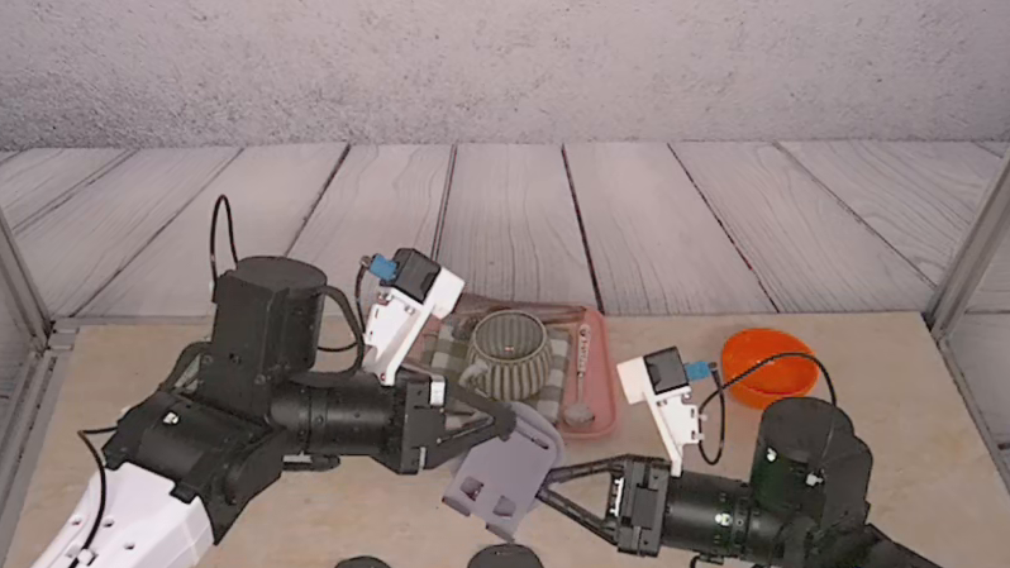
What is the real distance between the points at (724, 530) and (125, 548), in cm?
39.4
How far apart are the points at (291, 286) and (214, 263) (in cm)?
4.7
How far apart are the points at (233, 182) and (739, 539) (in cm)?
72.8
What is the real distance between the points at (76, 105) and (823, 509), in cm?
86.3
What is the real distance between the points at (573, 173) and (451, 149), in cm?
14.7
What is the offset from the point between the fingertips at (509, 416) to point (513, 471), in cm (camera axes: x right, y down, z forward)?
0.4, 4.0, 1.3
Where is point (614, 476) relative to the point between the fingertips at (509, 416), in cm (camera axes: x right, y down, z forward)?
7.5, 4.3, -0.5
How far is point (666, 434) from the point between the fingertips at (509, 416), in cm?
11.1
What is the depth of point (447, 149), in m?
1.088
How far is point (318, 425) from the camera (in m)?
0.612
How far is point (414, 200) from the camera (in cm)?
113.8
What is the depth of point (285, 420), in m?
0.604
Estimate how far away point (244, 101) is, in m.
1.041
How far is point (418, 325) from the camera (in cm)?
63.7
